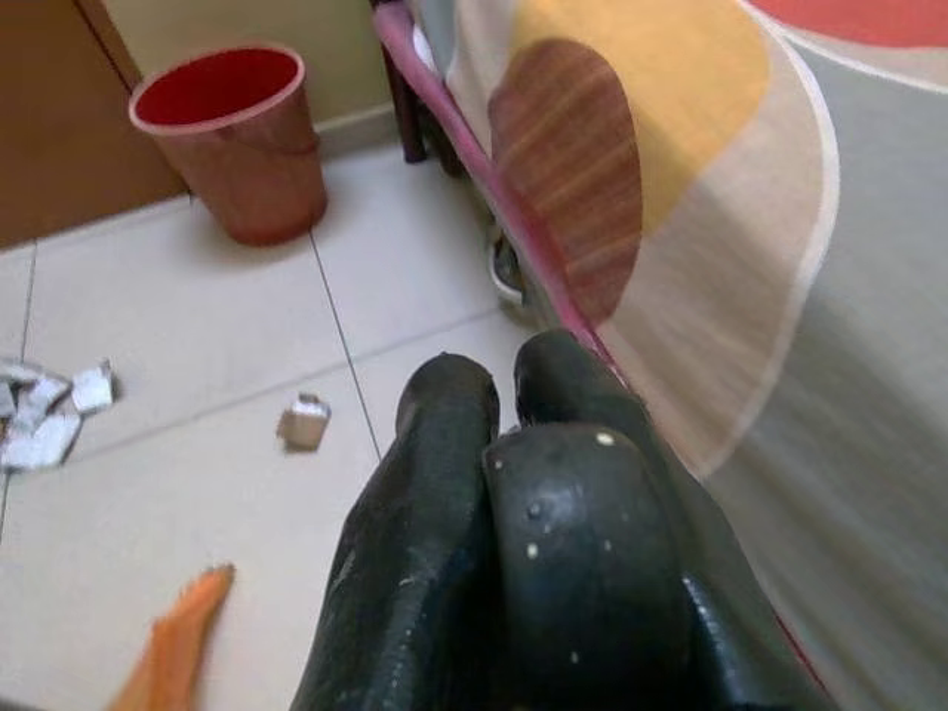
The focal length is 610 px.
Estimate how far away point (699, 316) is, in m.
0.42
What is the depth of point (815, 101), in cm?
41.5
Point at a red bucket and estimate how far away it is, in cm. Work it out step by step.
Pixel: (258, 196)
Opposite edges: (171, 161), (314, 134)
Apparent size = sqrt((314 - 171)^2 + (161 - 134)^2) = 146 px
Physical size ≈ 24.3 cm
Depth = focal length * physical size / apparent size = 610 * 24.3 / 146 = 101.5 cm
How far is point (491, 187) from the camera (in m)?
0.72
